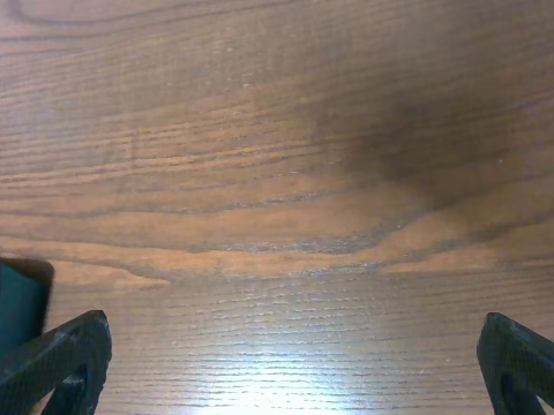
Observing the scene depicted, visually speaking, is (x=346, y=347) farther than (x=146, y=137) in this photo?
No

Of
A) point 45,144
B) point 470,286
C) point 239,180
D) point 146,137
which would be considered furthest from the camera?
point 45,144

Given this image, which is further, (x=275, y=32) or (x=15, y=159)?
(x=15, y=159)

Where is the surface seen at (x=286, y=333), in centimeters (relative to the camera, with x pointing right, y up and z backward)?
(0.6, -7.7, -22.8)

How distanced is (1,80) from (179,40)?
0.544ft

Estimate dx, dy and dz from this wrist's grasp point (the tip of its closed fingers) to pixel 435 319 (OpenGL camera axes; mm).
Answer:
(86, -29, -112)

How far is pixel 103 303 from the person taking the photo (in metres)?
0.265

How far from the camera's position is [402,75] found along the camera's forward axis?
23.3 centimetres

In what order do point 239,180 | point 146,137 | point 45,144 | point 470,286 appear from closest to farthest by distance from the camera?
1. point 470,286
2. point 239,180
3. point 146,137
4. point 45,144

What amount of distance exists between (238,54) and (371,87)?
98mm

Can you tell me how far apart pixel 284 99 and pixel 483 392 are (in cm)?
21.0

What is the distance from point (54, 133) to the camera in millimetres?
300

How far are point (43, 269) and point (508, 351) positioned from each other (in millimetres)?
303

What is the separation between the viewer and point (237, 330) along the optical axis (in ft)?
0.777

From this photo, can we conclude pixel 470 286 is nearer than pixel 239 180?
Yes

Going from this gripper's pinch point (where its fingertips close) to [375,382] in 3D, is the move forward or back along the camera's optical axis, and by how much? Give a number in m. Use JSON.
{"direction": "forward", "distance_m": 0.115}

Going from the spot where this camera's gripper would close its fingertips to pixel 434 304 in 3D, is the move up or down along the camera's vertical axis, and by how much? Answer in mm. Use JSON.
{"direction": "down", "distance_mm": 21}

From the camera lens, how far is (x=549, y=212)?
0.199 meters

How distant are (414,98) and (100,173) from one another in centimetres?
22.7

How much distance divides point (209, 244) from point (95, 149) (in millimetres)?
121

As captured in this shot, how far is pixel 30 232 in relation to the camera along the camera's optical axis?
11.48 inches

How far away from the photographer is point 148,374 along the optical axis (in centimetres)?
24.8

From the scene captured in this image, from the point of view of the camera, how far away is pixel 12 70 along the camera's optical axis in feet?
1.059

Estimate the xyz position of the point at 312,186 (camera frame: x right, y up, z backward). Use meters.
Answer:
(0.023, 0.014, -0.238)

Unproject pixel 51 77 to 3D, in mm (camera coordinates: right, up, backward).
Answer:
(-183, 106, -310)

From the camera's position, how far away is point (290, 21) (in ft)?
0.855

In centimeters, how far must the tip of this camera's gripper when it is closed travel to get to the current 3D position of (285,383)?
14.7
